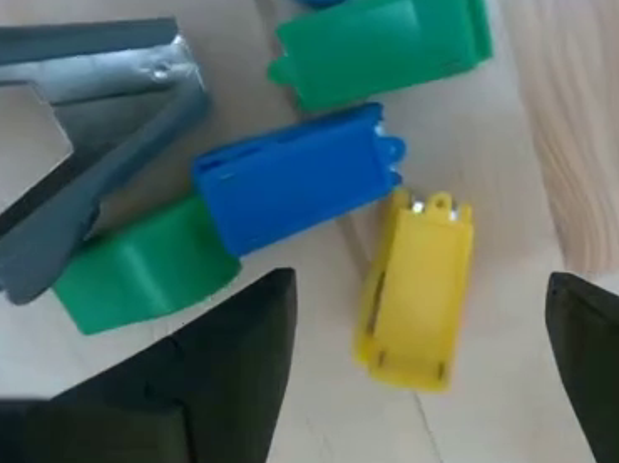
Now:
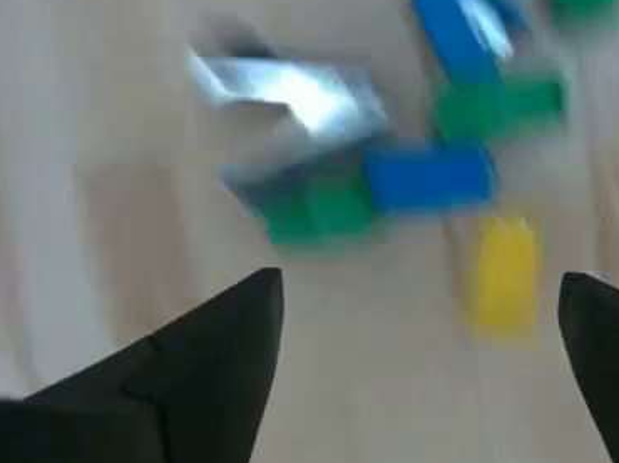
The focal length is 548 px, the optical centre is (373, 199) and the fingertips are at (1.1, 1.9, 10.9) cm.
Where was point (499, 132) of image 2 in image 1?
[391, 84]
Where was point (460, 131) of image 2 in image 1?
[328, 87]
